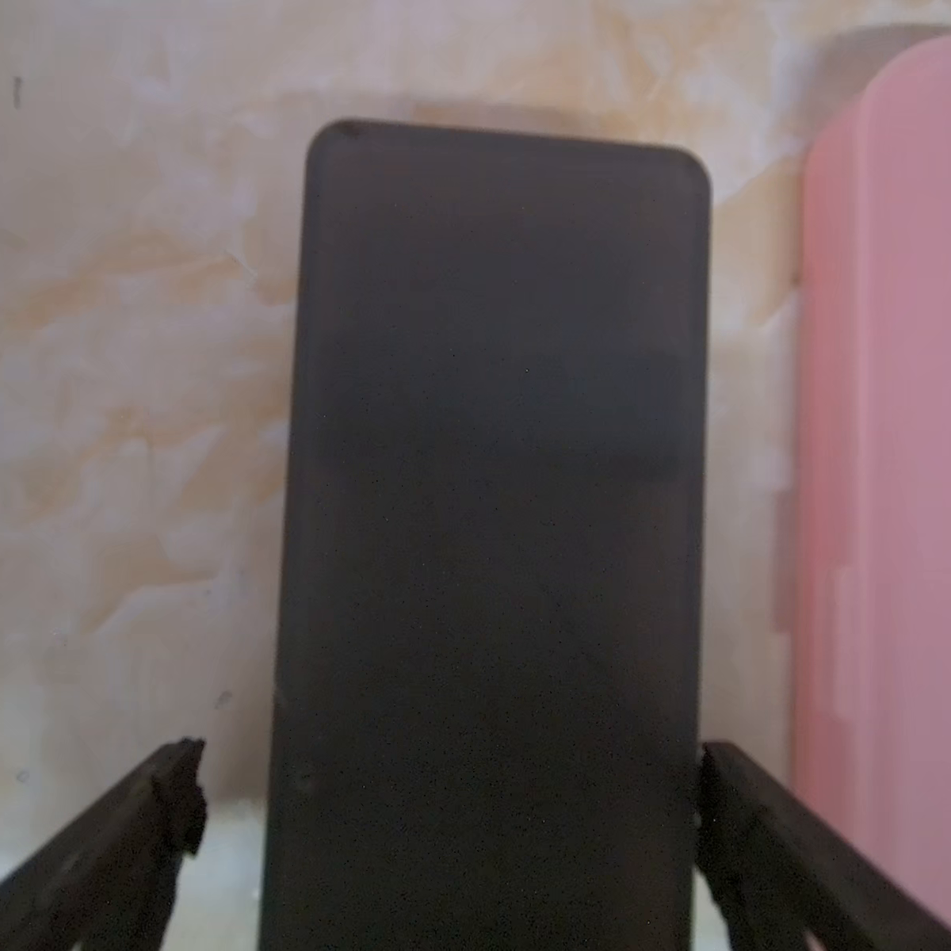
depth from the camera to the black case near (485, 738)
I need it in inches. 3.3 inches
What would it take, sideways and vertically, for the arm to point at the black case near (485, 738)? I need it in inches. right 0.3 inches and up 0.6 inches
